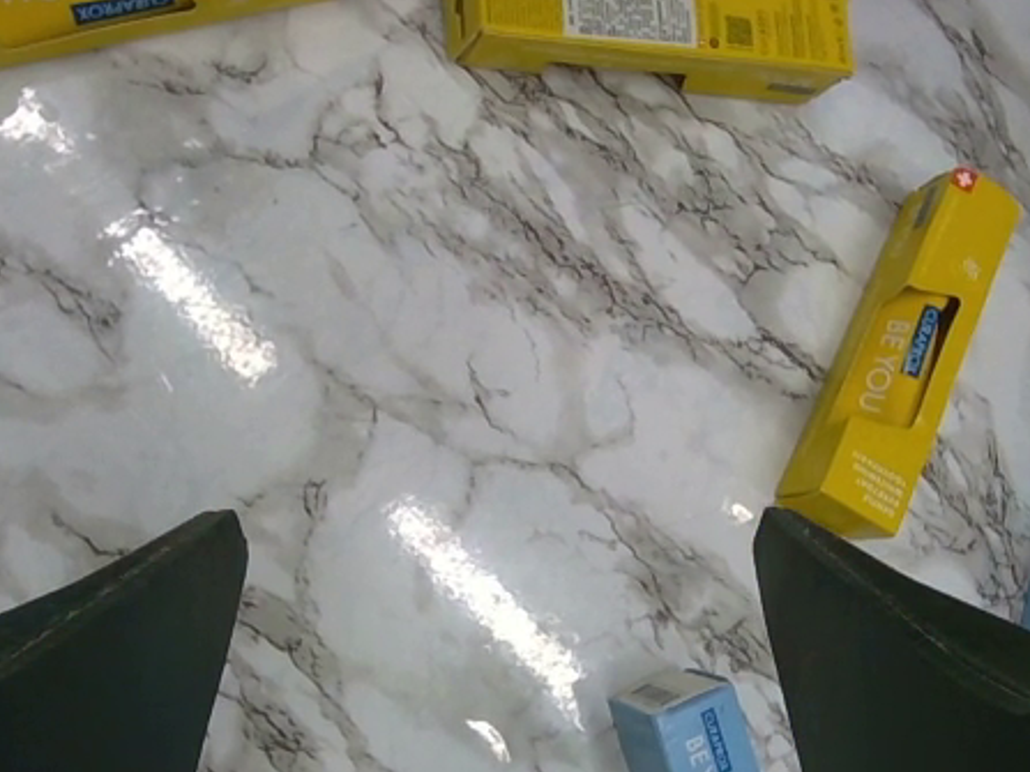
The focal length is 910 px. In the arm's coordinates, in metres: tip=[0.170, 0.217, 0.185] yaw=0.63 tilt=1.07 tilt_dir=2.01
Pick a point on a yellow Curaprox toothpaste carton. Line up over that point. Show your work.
Yellow Curaprox toothpaste carton: at (528, 5)
Spot straight below the gripper: (349, 553)
Offset right in the picture ≈ 0.054 m
Offset up in the picture ≈ 0.192 m
Picture right, in the arm's axes = (cos(yaw), sin(yaw)) = (cos(0.63), sin(0.63)) = (0.808, 0.589)
Picture up, in the arm's axes = (-sin(yaw), cos(yaw)) = (-0.589, 0.808)
Move = offset right × picture right + offset up × picture up = 0.054 × (0.808, 0.589) + 0.192 × (-0.589, 0.808) = (-0.069, 0.187) m
Target = tip + move = (0.170, 0.217) + (-0.069, 0.187) = (0.101, 0.404) m
Distance to move = √((-0.069)² + 0.187²) = 0.199 m
Lined up to begin with (within 0.02 m)? 0.199 ≥ 0.02, so no
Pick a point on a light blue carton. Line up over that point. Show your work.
Light blue carton: at (680, 724)
Spot straight below the gripper: (349, 553)
Offset right in the picture ≈ 0.106 m
Offset up in the picture ≈ -0.058 m
Picture right, in the arm's axes = (cos(yaw), sin(yaw)) = (cos(0.63), sin(0.63)) = (0.808, 0.589)
Picture up, in the arm's axes = (-sin(yaw), cos(yaw)) = (-0.589, 0.808)
Move = offset right × picture right + offset up × picture up = 0.106 × (0.808, 0.589) + (-0.058) × (-0.589, 0.808) = (0.120, 0.016) m
Target = tip + move = (0.170, 0.217) + (0.120, 0.016) = (0.290, 0.233) m
Distance to move = √(0.120² + 0.016²) = 0.121 m
Lined up to begin with (within 0.02 m)? 0.121 ≥ 0.02, so no
